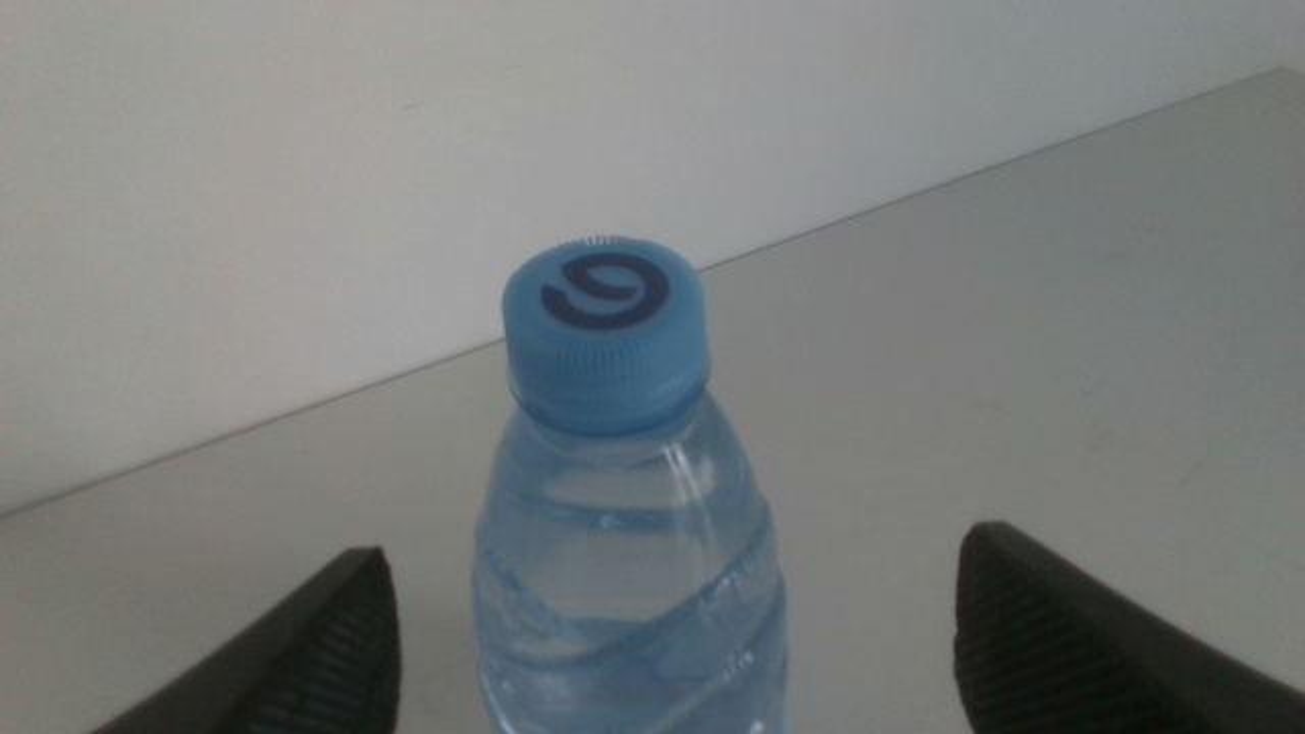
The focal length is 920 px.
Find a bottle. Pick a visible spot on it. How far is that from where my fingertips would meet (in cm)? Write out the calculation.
Where the fingertips would meet: pixel (683, 607), depth ≈ 11.9 cm
Bottle: pixel (696, 663), depth ≈ 27.7 cm
Forward = object depth - fingertip depth = 27.7 - 11.9 = 15.8 cm
Right of the fingertips ≈ 0.9 cm
Down from the fingertips ≈ 5.8 cm
Distance = √(forward² + right² + down²) = √(15.8² + 0.9² + 5.8²) = 16.9 cm
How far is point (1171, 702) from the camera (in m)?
0.076
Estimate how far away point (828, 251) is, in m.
0.451
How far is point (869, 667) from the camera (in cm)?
27.4
